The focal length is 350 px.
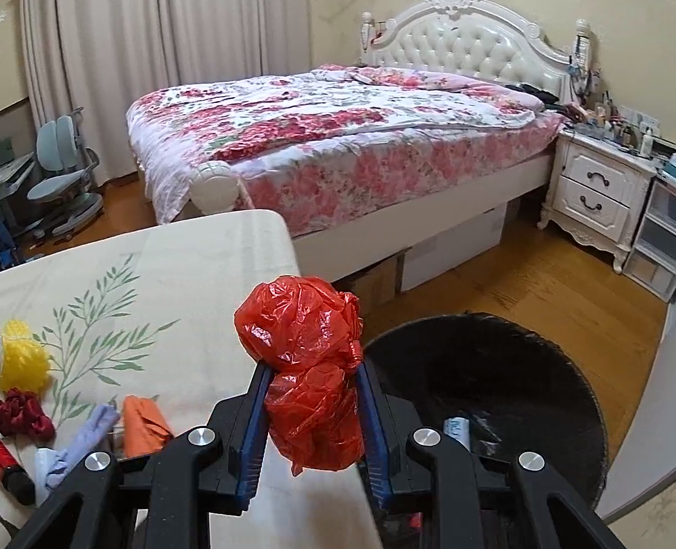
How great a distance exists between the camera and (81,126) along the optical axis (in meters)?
1.986

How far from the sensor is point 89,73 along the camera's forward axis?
1831 mm

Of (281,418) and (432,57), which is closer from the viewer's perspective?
(281,418)

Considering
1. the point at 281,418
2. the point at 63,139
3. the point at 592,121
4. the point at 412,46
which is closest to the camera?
the point at 281,418

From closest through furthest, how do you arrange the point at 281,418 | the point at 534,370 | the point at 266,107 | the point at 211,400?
the point at 281,418
the point at 211,400
the point at 534,370
the point at 266,107

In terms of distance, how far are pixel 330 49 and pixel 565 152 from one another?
252.7cm

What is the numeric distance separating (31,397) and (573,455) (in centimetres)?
46.7

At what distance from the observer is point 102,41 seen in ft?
5.786

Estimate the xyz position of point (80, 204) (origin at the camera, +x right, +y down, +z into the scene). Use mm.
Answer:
(-1843, -523, 1980)

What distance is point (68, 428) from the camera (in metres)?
0.174

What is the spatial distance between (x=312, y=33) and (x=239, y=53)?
81.3 centimetres

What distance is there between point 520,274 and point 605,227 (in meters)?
0.571

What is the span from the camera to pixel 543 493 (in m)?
0.055

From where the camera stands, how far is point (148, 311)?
278mm

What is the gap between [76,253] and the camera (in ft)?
1.211

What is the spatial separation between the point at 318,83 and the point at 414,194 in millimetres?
1141

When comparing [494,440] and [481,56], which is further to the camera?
[481,56]

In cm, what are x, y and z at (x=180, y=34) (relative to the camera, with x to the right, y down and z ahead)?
(-122.7, -196.1, 212.2)

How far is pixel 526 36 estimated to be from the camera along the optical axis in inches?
59.20

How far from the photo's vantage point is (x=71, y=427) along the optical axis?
0.576ft

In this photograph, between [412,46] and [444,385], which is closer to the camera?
[444,385]

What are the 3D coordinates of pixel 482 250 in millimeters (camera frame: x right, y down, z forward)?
(649, -109, 1470)

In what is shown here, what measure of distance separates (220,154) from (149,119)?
956 mm
